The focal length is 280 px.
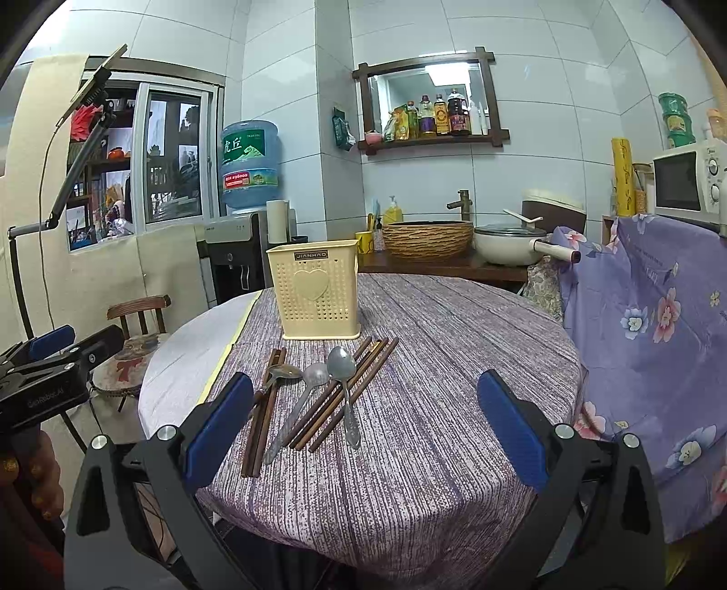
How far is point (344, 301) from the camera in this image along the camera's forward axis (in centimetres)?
43.9

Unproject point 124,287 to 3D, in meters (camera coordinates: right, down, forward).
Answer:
(-0.902, -0.021, 0.763)

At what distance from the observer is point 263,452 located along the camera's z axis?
0.220 metres

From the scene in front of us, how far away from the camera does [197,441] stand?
6.3 centimetres

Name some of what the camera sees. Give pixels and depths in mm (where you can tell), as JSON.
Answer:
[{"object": "flowered purple drape", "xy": [644, 318]}, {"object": "cream perforated utensil holder", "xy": [314, 291], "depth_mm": 434}, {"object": "purple striped cloth", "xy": [431, 363], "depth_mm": 362}, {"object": "basin", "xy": [426, 238], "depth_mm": 976}, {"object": "wooden-handled spoon", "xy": [286, 371], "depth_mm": 351}]

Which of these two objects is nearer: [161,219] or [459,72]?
[161,219]

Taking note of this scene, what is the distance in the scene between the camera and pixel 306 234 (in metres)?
1.210

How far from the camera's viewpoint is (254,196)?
1050mm

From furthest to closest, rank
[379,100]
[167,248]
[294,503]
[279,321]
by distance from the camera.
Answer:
[379,100] → [167,248] → [279,321] → [294,503]

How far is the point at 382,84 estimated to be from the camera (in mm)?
1224

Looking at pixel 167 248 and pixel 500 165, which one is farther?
pixel 500 165

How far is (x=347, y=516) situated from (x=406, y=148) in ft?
4.848

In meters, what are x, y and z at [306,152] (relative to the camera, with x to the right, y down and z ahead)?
(-0.249, -0.614, 1.093)

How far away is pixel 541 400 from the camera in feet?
0.824

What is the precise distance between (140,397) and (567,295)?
1.053 m

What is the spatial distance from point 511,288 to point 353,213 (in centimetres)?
84.1

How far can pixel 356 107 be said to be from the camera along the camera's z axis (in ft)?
4.255

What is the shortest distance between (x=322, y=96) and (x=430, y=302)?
104.8 cm
